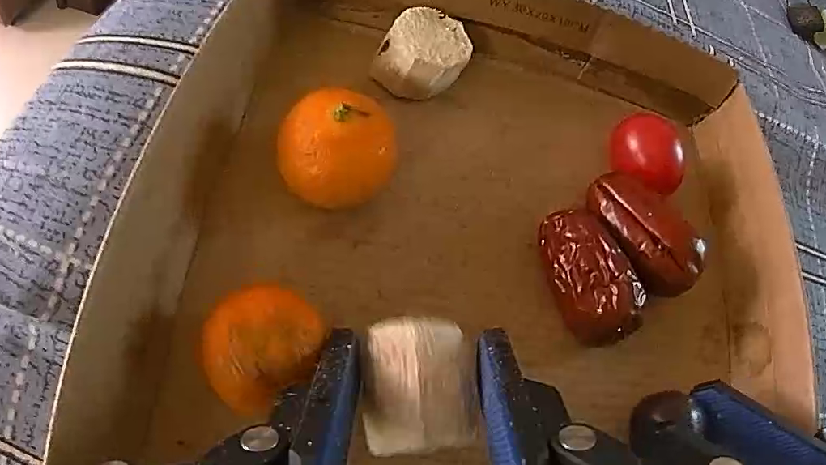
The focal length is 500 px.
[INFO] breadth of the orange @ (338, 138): 3.4 cm.
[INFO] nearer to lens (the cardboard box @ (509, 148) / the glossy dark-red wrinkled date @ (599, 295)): The glossy dark-red wrinkled date.
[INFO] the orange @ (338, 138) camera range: 13.2 cm.
